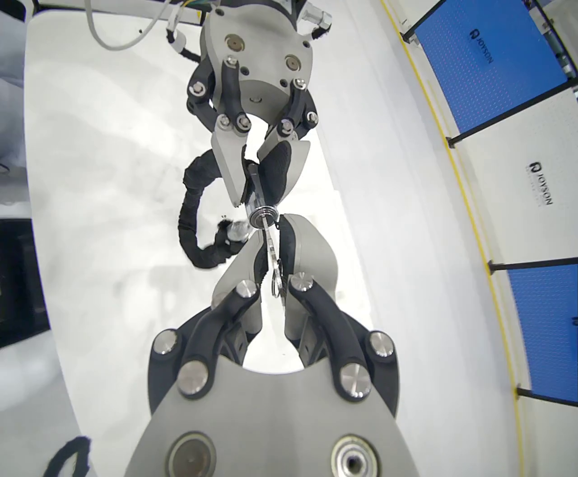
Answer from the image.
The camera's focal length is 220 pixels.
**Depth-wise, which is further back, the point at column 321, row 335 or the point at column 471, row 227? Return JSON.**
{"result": "point at column 471, row 227"}

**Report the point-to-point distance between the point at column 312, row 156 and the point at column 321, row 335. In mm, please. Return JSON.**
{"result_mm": 548}

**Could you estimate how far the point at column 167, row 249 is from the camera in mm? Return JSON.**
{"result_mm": 377}

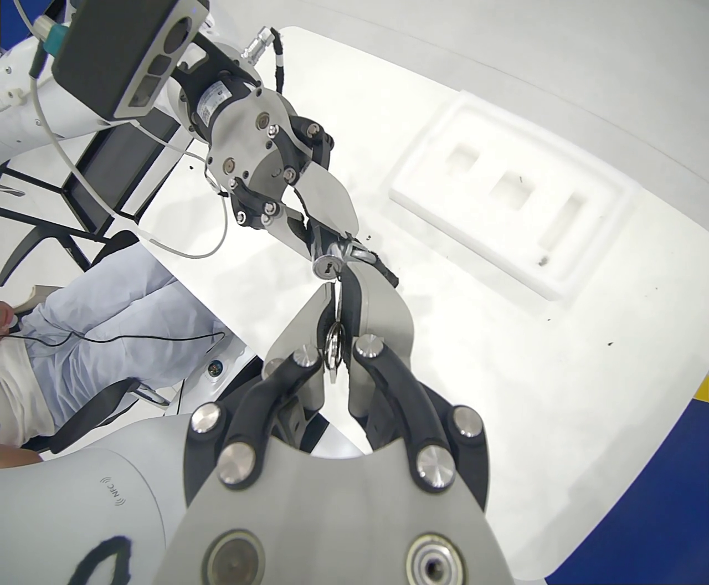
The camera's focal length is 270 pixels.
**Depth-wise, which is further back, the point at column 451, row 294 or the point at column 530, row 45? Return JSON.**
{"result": "point at column 530, row 45"}

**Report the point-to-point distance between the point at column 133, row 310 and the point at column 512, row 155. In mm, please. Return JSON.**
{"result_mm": 853}

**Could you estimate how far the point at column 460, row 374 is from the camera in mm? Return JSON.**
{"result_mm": 408}

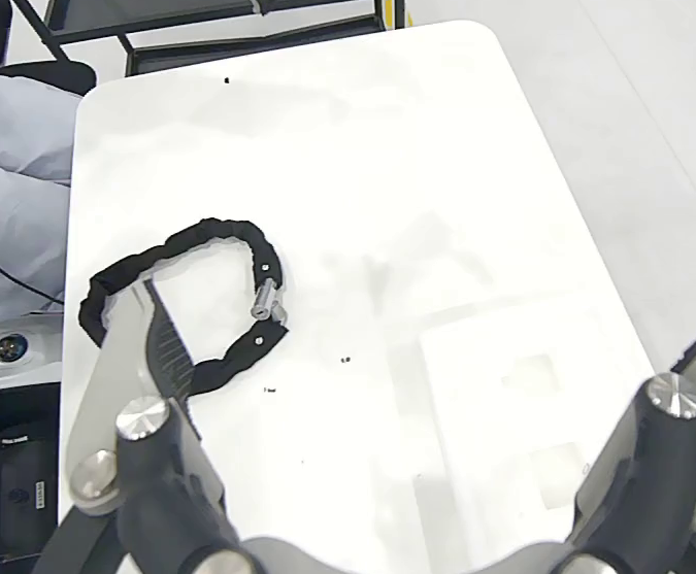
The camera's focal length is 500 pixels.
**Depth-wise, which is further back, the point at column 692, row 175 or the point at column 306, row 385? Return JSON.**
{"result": "point at column 692, row 175"}

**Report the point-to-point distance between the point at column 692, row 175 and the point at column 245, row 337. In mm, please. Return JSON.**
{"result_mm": 1269}

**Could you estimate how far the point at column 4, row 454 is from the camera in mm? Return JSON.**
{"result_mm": 846}

